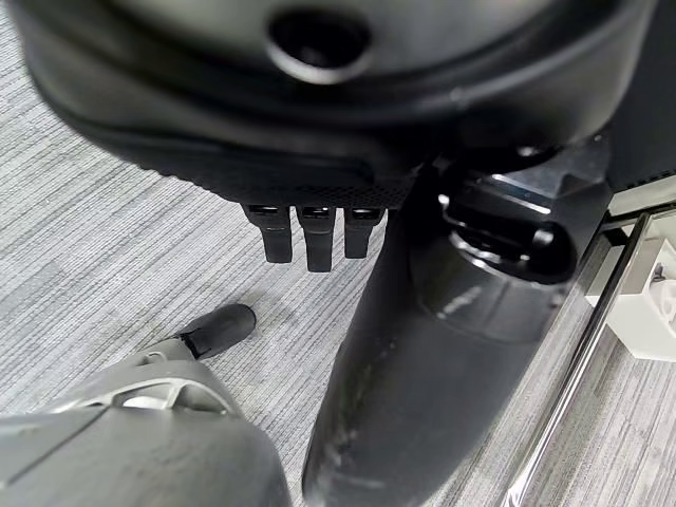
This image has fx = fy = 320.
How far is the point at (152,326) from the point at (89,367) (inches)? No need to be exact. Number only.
4
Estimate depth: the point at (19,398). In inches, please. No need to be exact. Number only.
18
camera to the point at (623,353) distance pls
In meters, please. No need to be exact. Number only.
0.92
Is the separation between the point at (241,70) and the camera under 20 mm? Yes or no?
No
